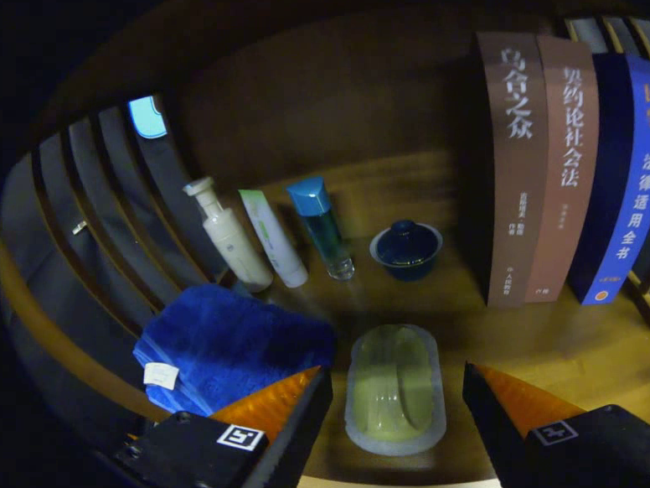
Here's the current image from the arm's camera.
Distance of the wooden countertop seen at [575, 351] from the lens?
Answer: About 13.9 cm
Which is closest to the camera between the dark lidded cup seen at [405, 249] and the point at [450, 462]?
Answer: The point at [450, 462]
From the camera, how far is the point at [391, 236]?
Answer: About 28.2 cm
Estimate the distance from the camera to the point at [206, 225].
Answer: About 31.2 cm
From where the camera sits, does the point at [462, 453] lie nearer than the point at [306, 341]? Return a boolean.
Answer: True
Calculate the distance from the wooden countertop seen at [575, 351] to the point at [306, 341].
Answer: About 23.3 cm
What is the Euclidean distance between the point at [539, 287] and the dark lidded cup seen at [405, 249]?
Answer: About 13.8 cm
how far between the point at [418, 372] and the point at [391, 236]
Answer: About 16.3 cm
